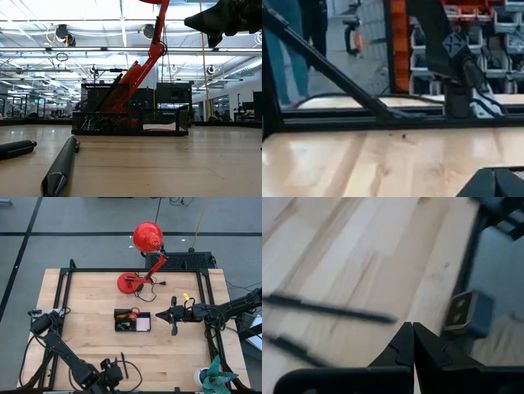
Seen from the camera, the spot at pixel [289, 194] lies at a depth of 50 cm.
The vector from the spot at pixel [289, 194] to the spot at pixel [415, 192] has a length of 17 cm.
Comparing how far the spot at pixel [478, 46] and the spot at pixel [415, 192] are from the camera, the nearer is the spot at pixel [415, 192].
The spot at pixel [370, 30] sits 261 cm from the camera.
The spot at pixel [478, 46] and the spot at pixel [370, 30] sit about 83 cm from each other.
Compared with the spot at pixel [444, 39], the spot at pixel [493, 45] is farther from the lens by 162 cm.
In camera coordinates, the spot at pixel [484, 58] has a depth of 223 cm.
